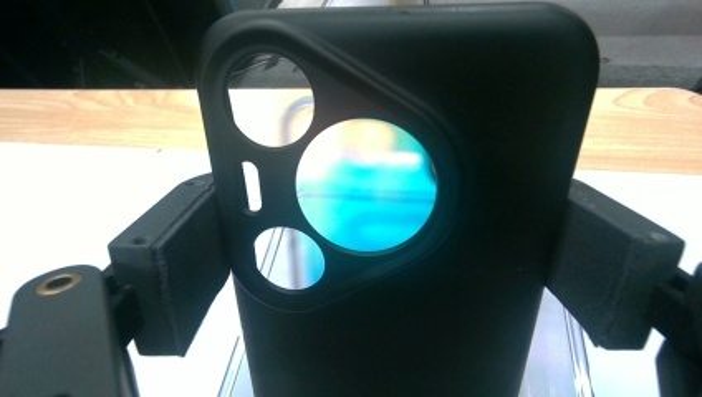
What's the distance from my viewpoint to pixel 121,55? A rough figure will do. About 123 cm from the camera.
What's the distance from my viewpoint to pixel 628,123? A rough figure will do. About 26 cm from the camera.
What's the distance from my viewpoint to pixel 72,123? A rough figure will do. About 37 cm from the camera.
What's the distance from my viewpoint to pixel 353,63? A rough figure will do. About 7 cm from the camera.
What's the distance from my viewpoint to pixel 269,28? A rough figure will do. About 7 cm from the camera.
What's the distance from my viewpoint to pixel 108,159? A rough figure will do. About 29 cm from the camera.
